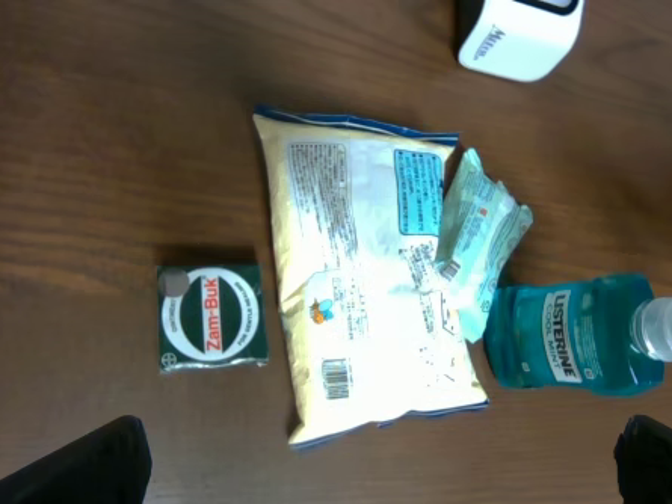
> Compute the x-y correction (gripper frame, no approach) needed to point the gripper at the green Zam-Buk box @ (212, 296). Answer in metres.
Left 0.099 m, down 0.070 m.
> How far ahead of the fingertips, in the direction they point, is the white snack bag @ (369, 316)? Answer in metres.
0.194 m.
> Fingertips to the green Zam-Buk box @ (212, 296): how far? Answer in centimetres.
22.2 cm.
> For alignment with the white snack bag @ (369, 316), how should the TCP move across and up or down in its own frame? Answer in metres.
Left 0.006 m, down 0.088 m.
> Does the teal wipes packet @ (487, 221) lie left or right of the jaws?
Right.
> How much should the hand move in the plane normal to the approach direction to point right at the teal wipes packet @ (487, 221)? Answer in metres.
Right 0.079 m, down 0.053 m.
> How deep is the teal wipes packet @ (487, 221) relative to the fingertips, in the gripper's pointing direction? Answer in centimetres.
27.0 cm.
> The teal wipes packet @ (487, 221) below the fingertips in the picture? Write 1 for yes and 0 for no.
0.
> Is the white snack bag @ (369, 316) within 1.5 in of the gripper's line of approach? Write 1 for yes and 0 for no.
0
